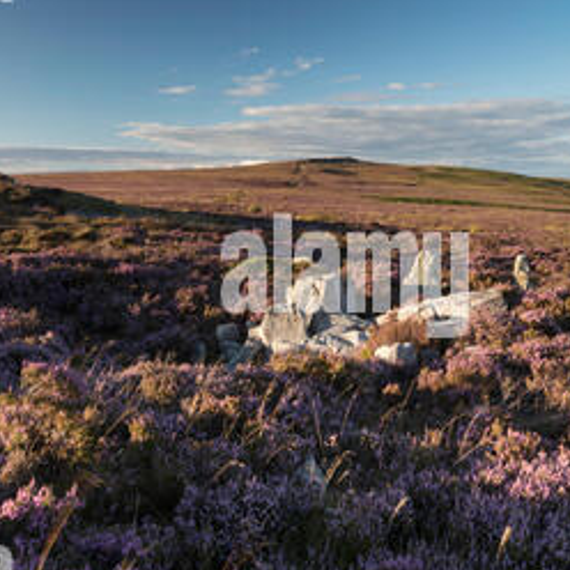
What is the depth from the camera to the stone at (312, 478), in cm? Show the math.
Edge pixels: (303, 461), (323, 496)
Actual size across the line of sight ≈ 34.8 cm
Apparent size = √((323 - 303)² + (496 - 461)²) = 40 px
Focal length ≈ 480 px
Distance from the camera = focal length × actual size / apparent size = 480 × 34.8 / 40 = 417.6 cm
